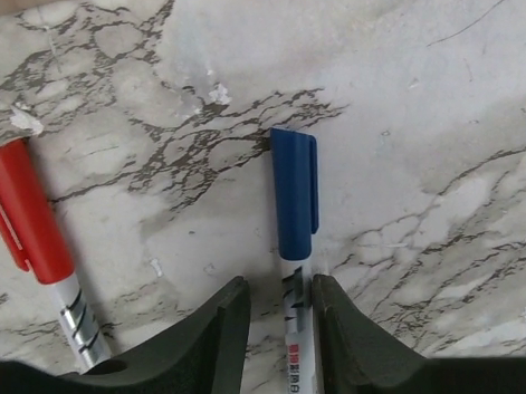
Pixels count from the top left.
Question: To nudge the red-capped pen @ (35,241) with the gripper, which way should the gripper head, right or left, from the camera's view?
Answer: left

Question: Would the centre of the photo get closer to the red-capped pen @ (35,241) if the red-capped pen @ (35,241) were nudged slightly leftward?
Answer: no

